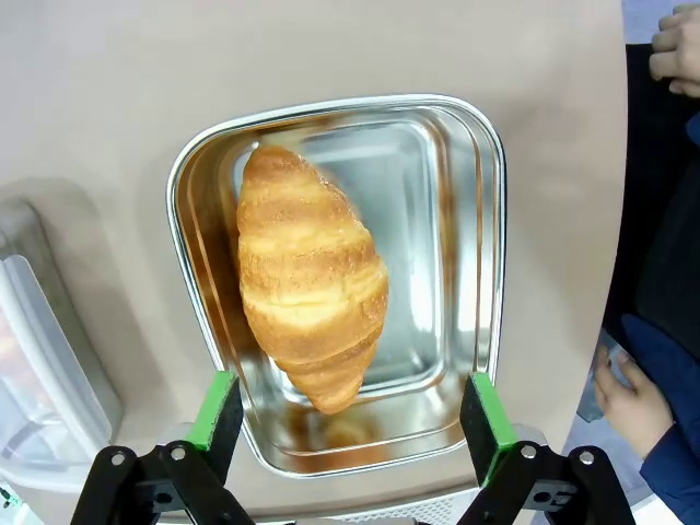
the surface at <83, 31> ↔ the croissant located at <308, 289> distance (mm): 178
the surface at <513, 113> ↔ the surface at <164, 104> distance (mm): 178
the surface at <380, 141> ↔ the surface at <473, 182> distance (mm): 50
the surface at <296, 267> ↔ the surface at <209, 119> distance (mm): 86
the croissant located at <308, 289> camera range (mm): 158
